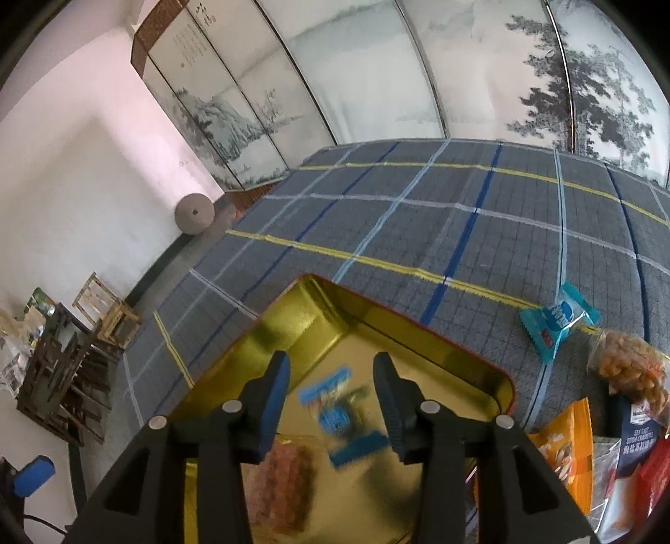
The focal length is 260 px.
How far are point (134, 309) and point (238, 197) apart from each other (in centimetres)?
180.5

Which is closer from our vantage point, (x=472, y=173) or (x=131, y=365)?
(x=472, y=173)

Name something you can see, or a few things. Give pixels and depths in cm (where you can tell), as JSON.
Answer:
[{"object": "light blue packet", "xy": [557, 323]}, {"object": "blurred blue packet", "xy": [335, 406], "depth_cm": 17.8}, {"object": "tin", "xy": [418, 331], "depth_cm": 14.2}, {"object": "dark blue cracker box", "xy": [640, 434]}, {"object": "orange packet", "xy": [574, 458]}]

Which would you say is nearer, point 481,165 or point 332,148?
point 481,165

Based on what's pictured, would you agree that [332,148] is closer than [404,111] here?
Yes

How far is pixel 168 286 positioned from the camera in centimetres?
218.6

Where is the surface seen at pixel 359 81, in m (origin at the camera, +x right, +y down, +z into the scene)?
(0.113, -0.804, 0.754)

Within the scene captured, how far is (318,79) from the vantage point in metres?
0.808

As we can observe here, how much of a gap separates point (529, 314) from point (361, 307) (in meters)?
0.128

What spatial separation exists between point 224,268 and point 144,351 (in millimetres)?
205

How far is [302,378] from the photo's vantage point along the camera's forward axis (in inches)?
8.05

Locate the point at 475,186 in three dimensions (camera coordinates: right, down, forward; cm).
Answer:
(18.7, -13.3, 27.4)

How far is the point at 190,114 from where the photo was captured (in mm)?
1293

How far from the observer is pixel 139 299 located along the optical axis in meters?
2.397

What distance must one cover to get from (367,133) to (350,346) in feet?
3.401

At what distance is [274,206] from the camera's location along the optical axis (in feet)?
1.529

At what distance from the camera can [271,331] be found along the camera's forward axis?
0.208 meters

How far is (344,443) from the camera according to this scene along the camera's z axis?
15.6 centimetres
